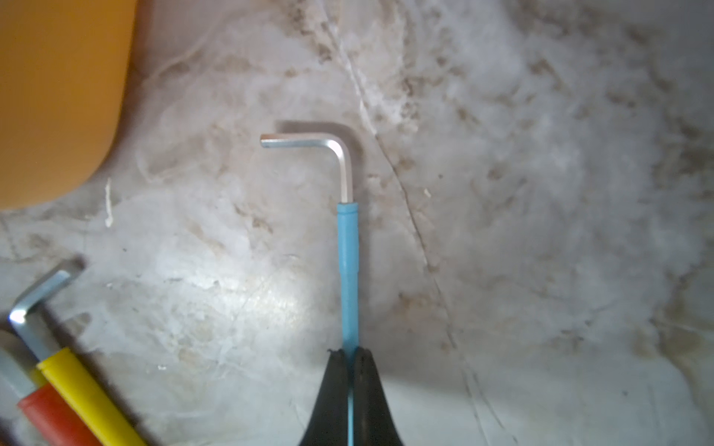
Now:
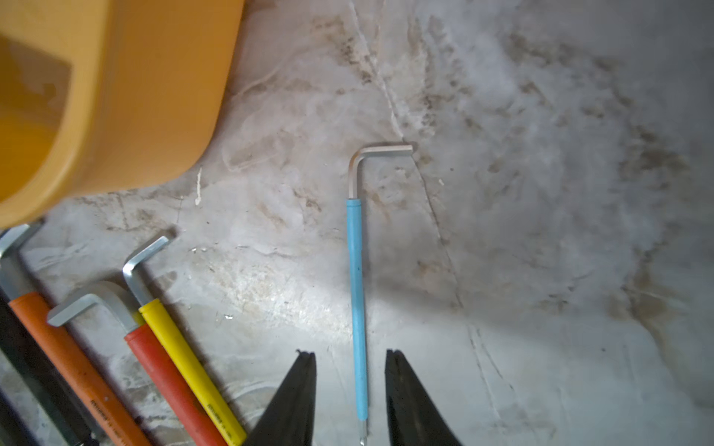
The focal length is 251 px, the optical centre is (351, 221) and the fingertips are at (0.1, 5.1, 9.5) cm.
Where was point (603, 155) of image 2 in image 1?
[633, 155]
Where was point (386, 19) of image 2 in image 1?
out of view
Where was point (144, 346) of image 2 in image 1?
[47, 412]
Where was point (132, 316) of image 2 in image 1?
[27, 375]
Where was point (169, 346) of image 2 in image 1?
[82, 409]
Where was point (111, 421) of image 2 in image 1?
out of view
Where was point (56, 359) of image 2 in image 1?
out of view
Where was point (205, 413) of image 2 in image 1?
out of view
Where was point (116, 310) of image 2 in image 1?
[4, 368]
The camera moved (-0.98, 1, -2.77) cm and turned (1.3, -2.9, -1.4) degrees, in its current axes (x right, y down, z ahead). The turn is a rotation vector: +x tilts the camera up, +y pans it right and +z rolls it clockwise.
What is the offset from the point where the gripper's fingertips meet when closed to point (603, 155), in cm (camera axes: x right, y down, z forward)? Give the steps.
Match in image 1: (633, 155)
Lens distortion: small
Without the rotation = (633, 155) rotated by (-1.3, 2.9, 1.4) degrees = (663, 165)
Shift in x = 663 - 603 = 60 px
Pixels from centre = 663 - 351 = 312 px
Depth = (focal length × move right - pixels from centre × move ahead) / shift = (251 × (-0.98) - 312 × (-2.77)) / 60 = (-245.98 - (-864.24)) / 60 = 618.26 / 60 = 10.3 cm
Right of the camera ≈ 10.4 cm
Down from the camera ≈ -2.5 cm
From the fingertips = (right, down, depth) - fingertips = (10.4, -2.5, 10.3) - (0.1, 5.1, 9.5) = (10.3, -7.6, 0.8) cm
Between the fingers? no
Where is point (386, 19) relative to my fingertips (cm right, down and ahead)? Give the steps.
Match in image 1: out of view, so can't triangulate
Depth by eye ≈ 10.5 cm
Right of the camera ≈ 1.5 cm
Down from the camera ≈ -7.9 cm
From the fingertips = (right, down, depth) - fingertips = (1.5, -7.9, 10.5) - (0.1, 5.1, 9.5) = (1.4, -13.0, 1.0) cm
Between the fingers? no
